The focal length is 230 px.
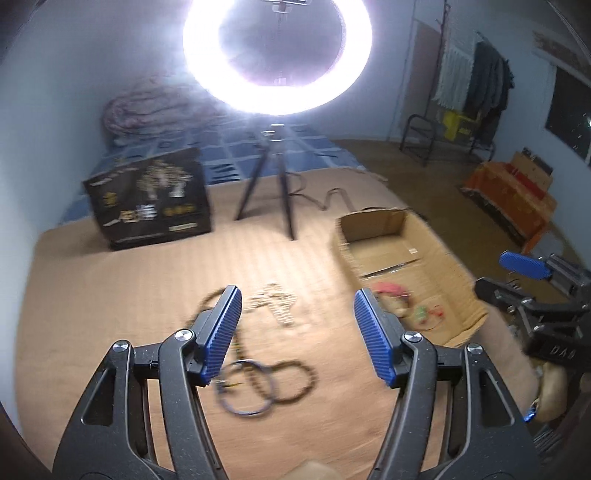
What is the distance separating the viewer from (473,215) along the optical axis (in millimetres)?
1148

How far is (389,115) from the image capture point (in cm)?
180.0

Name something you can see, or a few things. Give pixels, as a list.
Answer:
- thin dark bangles (243, 391)
- small cream bead string (275, 301)

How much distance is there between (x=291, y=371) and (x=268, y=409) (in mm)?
57

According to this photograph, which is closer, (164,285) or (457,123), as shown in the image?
(164,285)

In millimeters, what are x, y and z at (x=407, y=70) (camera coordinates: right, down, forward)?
(1021, -1481, 1492)

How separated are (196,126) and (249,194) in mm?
747

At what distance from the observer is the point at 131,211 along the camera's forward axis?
332mm

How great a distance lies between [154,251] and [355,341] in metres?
0.364

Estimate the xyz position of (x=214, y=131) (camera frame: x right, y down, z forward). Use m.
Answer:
(-0.352, -0.438, 0.873)

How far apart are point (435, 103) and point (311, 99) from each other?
1.868 metres

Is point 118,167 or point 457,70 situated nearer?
point 118,167

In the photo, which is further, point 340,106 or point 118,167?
point 340,106

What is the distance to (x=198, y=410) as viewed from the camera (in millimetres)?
44

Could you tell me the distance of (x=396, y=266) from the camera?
0.366 metres

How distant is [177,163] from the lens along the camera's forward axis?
1.067ft

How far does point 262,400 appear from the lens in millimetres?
208

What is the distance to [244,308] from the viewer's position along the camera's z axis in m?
0.300
